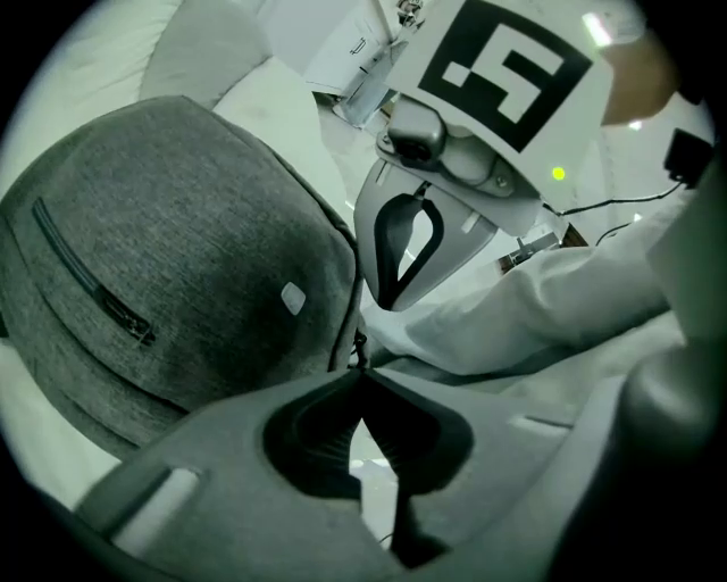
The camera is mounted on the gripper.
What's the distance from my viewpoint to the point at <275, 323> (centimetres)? Its depth is about 10.5 cm.
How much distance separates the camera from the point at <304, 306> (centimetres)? About 13.0 cm from the camera.
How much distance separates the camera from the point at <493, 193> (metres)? About 0.067 m.
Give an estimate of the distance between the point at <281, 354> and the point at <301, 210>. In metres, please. The distance is about 0.129 m.
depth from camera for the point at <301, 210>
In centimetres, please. 15.1 cm or so.
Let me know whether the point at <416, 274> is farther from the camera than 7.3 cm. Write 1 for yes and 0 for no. 1
